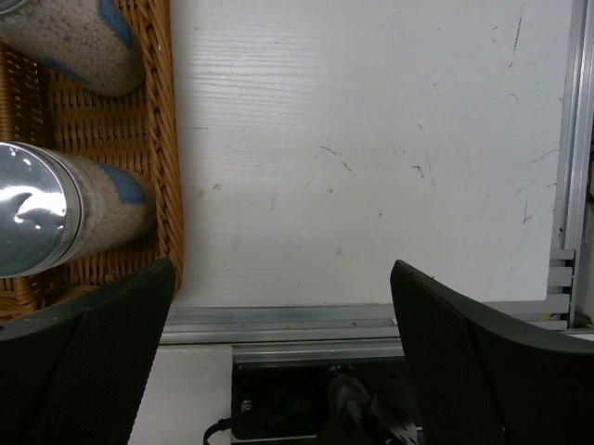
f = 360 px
Relative to the camera, is the surface at (101, 177) nearer than the surface at (270, 165)?
Answer: Yes.
Along the viewing direction, how far away is the surface at (203, 164)? No need to be exact.
Answer: Approximately 0.31 m.
Verify: the surface at (167, 285) has smaller depth from the camera than the surface at (224, 380).
Answer: Yes.
Estimate the distance that separates the surface at (247, 243) and the surface at (220, 425). No need to be exact.
Answer: Approximately 0.15 m.
How far from the camera would you say the surface at (220, 425) is? No need to be exact.
Answer: Approximately 0.30 m.
What's the distance to the surface at (247, 243) from the camera position? No need to be exact.
Answer: Approximately 0.32 m.
